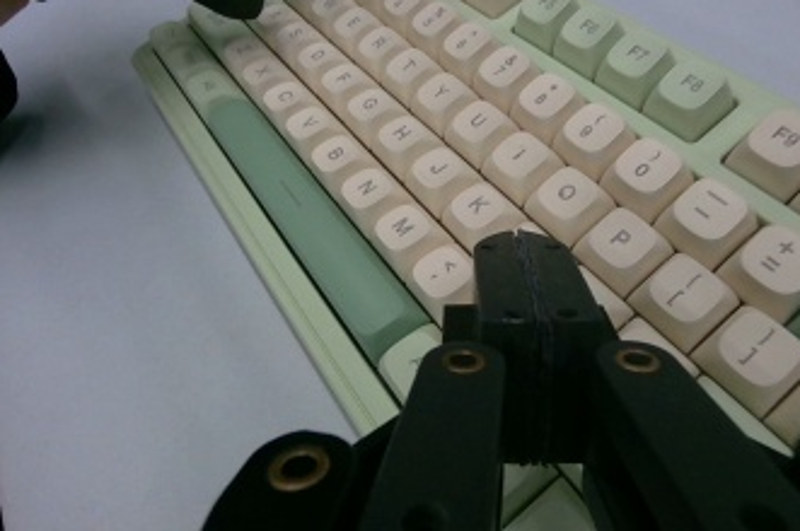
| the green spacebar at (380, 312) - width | 0.017 m. |
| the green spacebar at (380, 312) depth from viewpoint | 0.131 m. |
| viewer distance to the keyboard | 0.164 m. |
